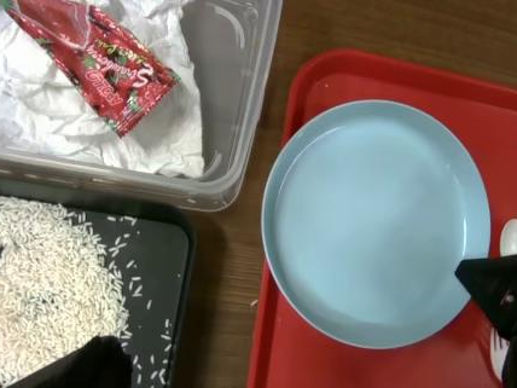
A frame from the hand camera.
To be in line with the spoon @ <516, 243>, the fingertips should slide 16.7 cm to the right.
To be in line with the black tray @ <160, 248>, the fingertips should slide 11.5 cm to the left.
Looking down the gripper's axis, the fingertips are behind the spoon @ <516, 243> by 21.4 cm.
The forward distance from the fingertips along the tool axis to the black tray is 17.6 cm.
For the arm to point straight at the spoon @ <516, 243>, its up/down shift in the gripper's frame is 9.0 cm down.
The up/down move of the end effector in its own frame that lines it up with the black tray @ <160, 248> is 7.3 cm down.
